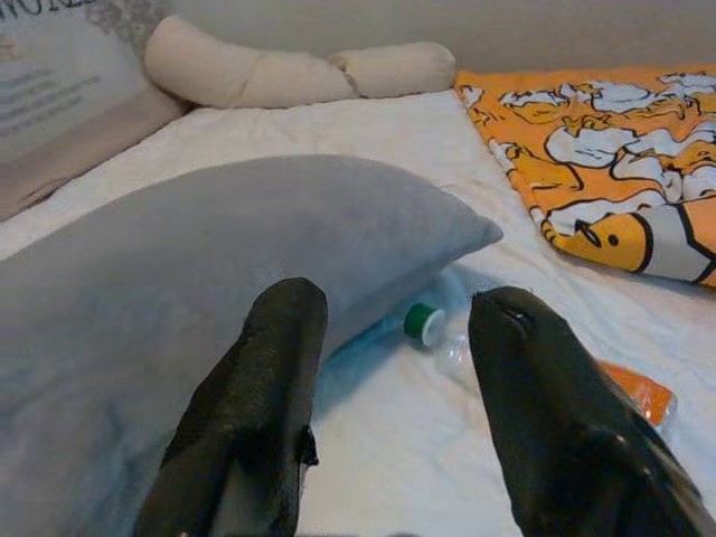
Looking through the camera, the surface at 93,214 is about 32.5 centimeters away.
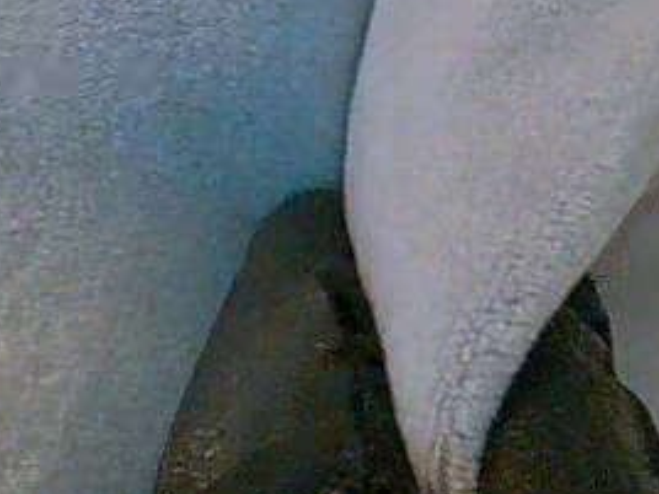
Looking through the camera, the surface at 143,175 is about 8.6 centimeters away.
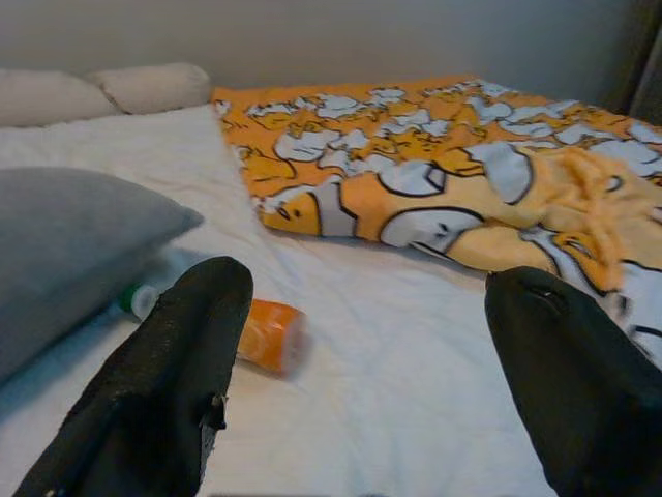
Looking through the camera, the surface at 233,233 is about 56.2 centimeters away.
